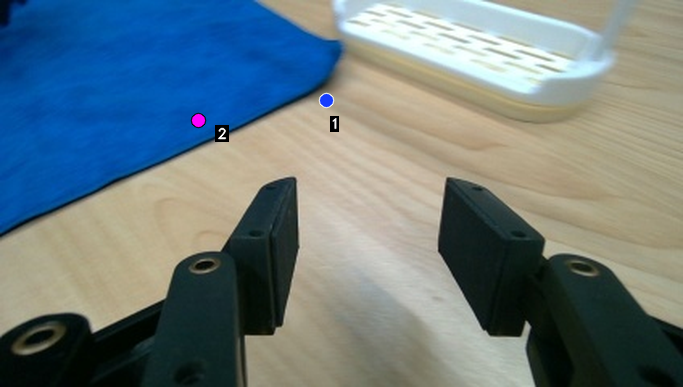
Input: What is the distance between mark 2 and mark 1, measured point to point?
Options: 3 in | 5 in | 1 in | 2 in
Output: 3 in
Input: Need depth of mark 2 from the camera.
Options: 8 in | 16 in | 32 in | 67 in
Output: 8 in
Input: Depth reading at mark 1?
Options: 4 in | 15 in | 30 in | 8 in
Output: 8 in
